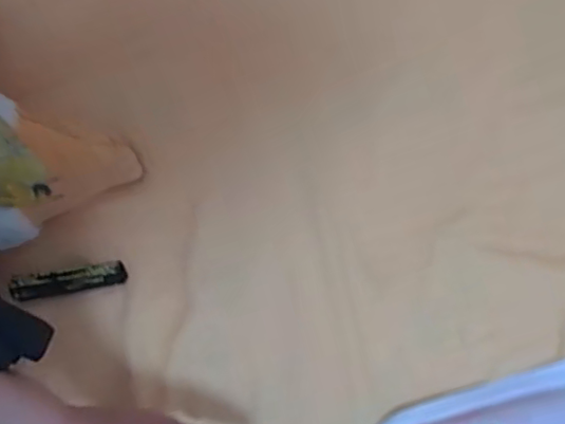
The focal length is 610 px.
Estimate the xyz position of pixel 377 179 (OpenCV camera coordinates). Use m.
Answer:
(0.108, -0.036, 0.694)

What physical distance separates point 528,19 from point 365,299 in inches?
14.89

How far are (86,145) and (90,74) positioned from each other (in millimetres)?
111

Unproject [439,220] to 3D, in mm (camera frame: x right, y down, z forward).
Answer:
(175, 10, 674)

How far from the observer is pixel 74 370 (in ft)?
1.993

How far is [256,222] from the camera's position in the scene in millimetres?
684

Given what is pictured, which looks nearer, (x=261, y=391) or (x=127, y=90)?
(x=261, y=391)

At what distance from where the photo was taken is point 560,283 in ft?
2.121

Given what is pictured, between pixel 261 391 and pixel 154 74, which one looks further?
pixel 154 74

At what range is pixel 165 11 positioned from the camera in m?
0.732

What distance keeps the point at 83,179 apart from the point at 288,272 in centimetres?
22.9

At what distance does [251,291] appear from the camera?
658 mm

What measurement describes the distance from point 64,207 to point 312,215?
0.258 m

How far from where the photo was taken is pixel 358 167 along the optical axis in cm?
69.9

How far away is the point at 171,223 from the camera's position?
67.8 cm

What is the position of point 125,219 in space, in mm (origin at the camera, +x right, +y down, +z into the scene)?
(-166, 9, 672)

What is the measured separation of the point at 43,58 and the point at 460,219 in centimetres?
49.0

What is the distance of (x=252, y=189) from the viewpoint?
0.695 meters

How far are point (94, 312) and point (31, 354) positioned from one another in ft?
0.530

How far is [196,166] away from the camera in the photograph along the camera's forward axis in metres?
0.698

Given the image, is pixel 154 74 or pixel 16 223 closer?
pixel 16 223
